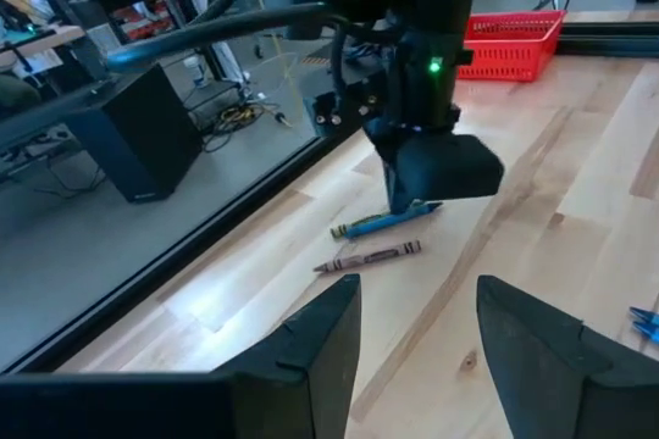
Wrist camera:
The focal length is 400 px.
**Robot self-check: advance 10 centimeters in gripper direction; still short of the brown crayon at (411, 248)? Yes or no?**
yes

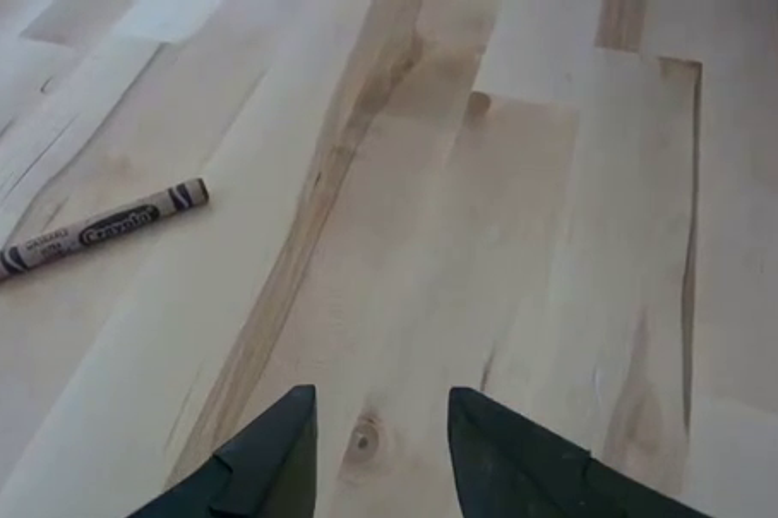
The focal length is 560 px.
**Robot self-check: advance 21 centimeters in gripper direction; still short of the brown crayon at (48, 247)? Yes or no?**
no

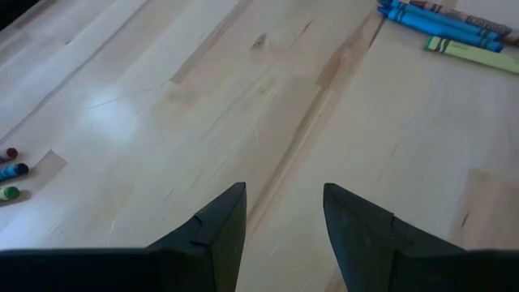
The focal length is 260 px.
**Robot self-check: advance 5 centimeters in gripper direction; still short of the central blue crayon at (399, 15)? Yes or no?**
yes

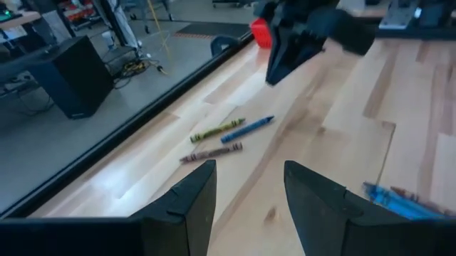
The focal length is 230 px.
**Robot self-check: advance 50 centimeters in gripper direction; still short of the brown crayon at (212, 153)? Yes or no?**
no

